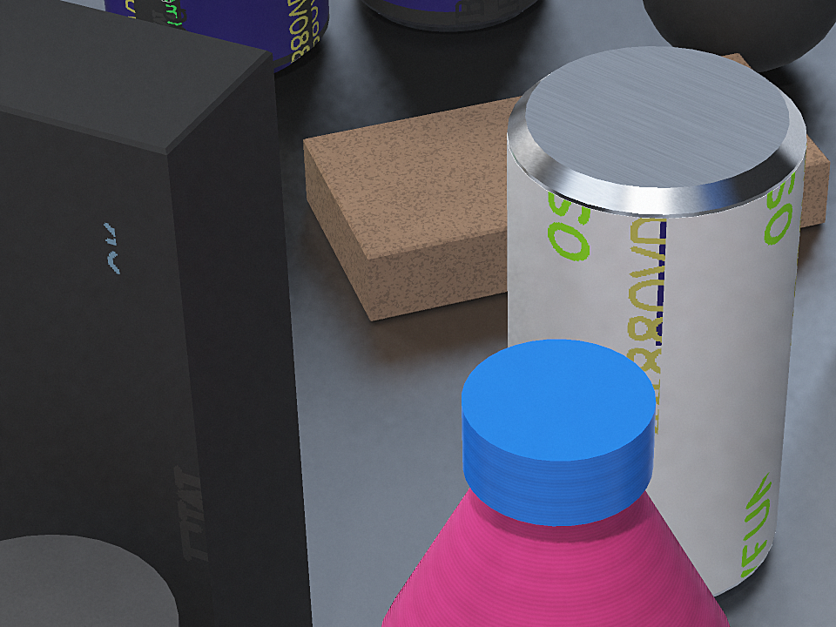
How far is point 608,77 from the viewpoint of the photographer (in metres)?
0.57

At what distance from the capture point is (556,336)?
1.852 feet

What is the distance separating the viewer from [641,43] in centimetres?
81.7

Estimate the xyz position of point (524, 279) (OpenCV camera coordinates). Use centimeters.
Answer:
(2.4, -0.7, 56.7)

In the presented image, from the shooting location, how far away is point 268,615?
547 mm

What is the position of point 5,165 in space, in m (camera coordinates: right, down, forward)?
(-0.077, -0.028, 0.474)

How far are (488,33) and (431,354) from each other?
171mm

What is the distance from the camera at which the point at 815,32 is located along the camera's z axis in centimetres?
77.4

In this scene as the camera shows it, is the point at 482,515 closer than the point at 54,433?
Yes

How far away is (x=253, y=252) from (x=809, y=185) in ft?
0.89

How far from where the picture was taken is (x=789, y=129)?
0.55 m

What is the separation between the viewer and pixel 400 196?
0.71m

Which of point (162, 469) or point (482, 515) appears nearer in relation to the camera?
point (482, 515)

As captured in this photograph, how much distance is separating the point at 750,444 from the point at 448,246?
0.14m

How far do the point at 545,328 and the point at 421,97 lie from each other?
0.24 m

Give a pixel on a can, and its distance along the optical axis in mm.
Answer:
[670, 267], 542 mm

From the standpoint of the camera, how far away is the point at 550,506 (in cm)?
38.4

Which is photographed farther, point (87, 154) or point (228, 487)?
point (228, 487)
